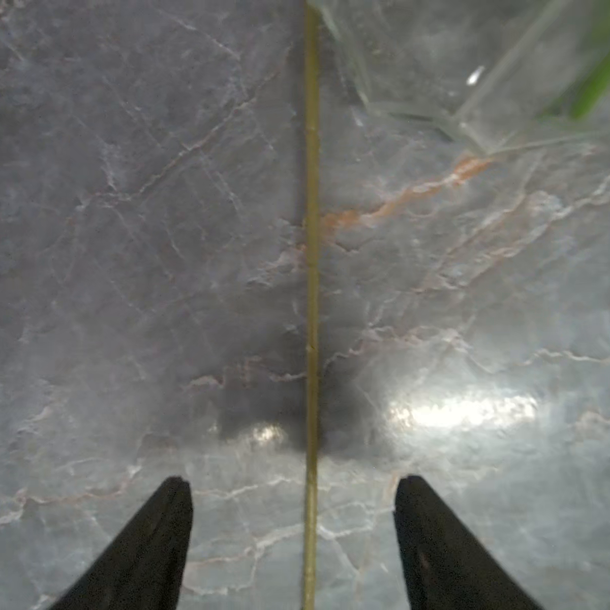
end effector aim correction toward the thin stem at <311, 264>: 1 centimetre to the right and 5 centimetres up
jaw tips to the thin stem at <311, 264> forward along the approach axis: 4 centimetres
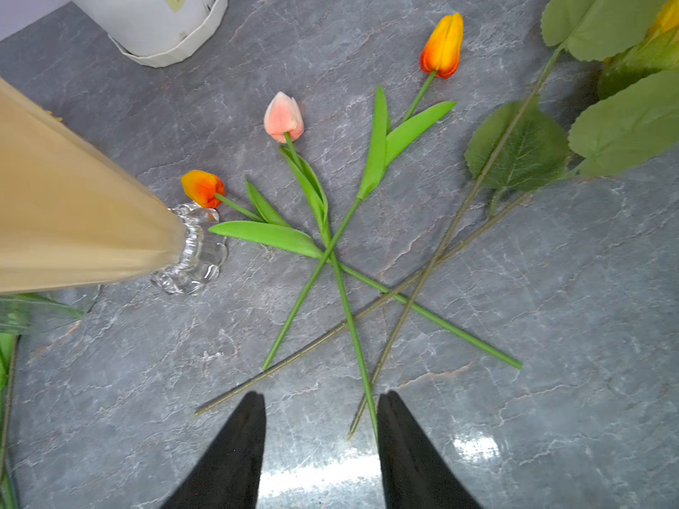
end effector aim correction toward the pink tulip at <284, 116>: 3 centimetres to the left and 7 centimetres up
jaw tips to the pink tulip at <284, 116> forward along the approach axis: 23 centimetres
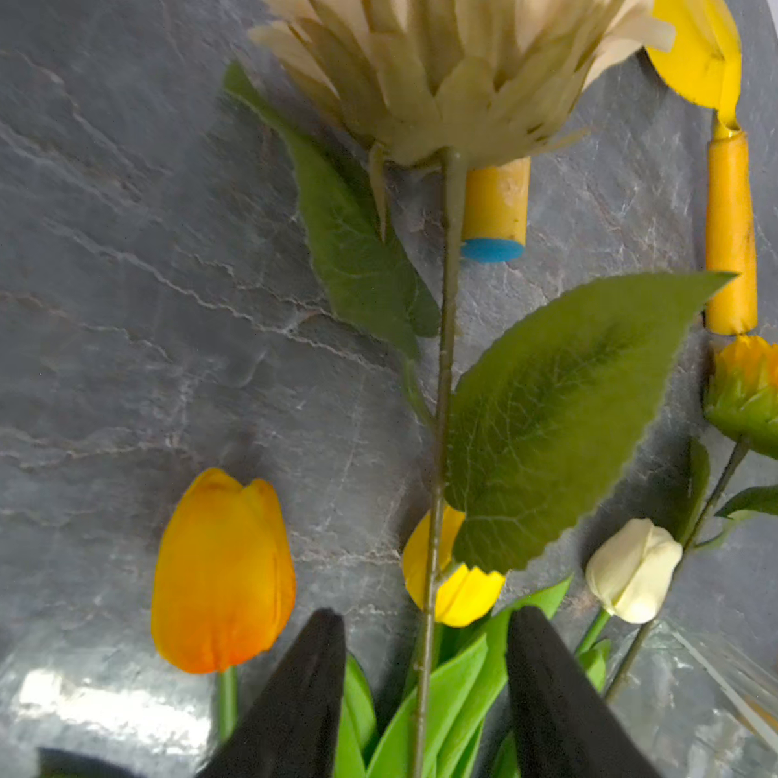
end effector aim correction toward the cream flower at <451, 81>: 1 centimetre to the right and 10 centimetres up
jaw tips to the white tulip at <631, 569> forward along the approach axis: 8 centimetres
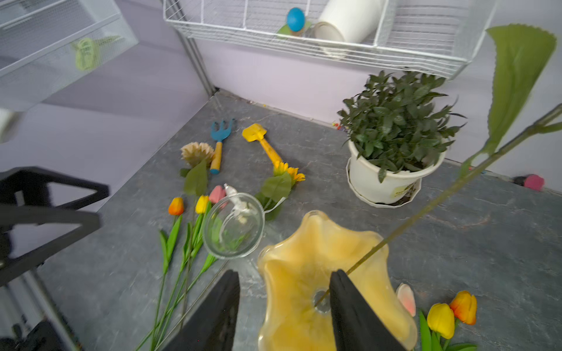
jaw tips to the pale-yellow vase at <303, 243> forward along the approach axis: 11 centimetres
